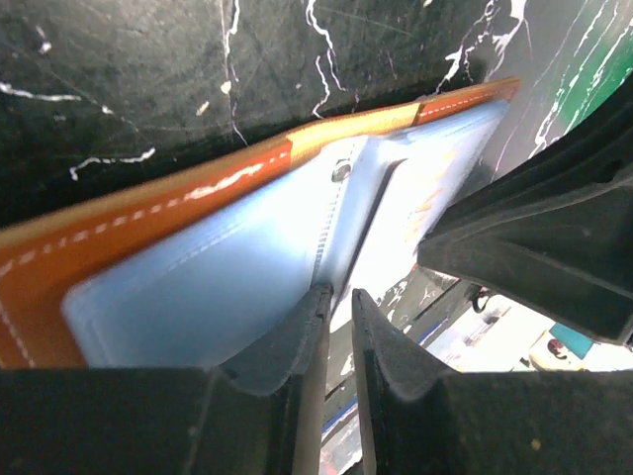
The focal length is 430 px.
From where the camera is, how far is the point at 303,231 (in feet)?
0.35

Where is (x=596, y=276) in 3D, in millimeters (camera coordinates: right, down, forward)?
(95, 13, 138)

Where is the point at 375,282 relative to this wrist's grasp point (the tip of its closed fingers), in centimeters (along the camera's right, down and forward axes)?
(1.6, -0.1, 1.9)

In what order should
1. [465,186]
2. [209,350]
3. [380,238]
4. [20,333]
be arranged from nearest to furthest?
[20,333] → [209,350] → [380,238] → [465,186]

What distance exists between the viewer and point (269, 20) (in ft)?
0.24

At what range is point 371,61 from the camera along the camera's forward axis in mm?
97

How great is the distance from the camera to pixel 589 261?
140 mm

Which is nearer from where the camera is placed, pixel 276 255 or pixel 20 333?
pixel 20 333

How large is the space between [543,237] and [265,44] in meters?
0.12

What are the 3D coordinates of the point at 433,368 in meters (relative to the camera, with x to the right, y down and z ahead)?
(0.021, 0.023, 0.075)

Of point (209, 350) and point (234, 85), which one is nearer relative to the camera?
point (234, 85)

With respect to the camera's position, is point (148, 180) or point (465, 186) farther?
point (465, 186)

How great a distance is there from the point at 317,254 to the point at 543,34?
12.0 centimetres

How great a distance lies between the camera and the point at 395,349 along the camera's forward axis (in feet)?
0.28

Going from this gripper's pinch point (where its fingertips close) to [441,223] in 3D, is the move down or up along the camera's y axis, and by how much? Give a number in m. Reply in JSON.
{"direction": "up", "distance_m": 0.025}

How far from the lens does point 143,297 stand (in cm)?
7.6

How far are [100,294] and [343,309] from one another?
0.342 feet

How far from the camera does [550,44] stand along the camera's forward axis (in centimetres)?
16.2

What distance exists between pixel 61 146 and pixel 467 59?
0.11 meters

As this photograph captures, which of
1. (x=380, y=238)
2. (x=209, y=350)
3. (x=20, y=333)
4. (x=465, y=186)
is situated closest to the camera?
(x=20, y=333)

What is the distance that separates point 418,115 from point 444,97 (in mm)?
13

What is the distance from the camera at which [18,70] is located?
0.175ft

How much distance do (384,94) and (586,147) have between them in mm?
80

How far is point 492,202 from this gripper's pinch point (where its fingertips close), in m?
0.07

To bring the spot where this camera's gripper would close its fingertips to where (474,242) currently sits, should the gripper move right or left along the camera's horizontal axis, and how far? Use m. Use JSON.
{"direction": "right", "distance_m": 0.054}

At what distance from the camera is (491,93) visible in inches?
5.63

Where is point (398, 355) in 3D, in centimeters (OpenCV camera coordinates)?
(1.6, 2.3, 8.3)
